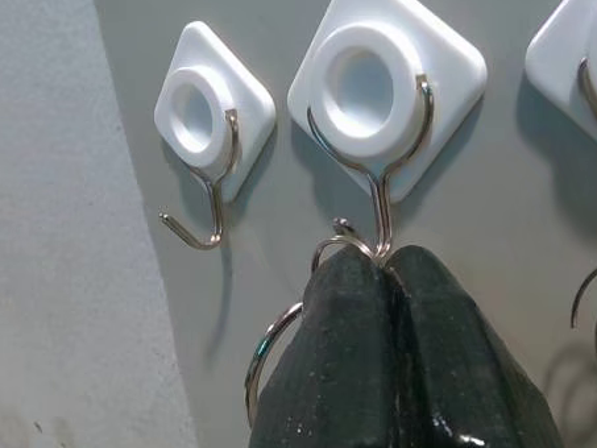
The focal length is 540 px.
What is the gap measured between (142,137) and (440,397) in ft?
0.505

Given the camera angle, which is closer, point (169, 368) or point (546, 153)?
point (546, 153)

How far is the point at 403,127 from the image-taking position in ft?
0.358

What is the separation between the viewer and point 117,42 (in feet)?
0.604

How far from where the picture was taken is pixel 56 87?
0.223 m

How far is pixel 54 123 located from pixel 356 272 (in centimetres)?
18.5

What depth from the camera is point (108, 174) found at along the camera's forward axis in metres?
0.211

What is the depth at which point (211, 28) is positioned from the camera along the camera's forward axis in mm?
149

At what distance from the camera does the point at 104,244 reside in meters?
0.227

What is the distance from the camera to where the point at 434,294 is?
0.265 ft

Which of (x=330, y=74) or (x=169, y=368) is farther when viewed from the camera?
(x=169, y=368)

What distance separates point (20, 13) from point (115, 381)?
163mm

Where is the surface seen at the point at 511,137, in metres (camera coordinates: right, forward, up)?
(0.041, 0.100, 0.017)

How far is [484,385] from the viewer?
6.1 cm

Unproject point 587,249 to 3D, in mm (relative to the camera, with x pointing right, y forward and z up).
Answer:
(53, 94, -5)

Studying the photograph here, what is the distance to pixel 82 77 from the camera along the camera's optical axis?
0.679 feet

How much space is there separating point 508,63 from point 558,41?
0.44 inches

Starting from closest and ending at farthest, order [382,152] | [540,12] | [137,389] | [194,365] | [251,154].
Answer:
[540,12] < [382,152] < [251,154] < [194,365] < [137,389]

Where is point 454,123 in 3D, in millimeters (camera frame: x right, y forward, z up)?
(31, 106, 20)

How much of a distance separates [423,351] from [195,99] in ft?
0.366

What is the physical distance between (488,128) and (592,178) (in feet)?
0.071

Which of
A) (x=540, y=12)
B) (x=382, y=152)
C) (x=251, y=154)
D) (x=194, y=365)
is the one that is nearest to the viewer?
(x=540, y=12)
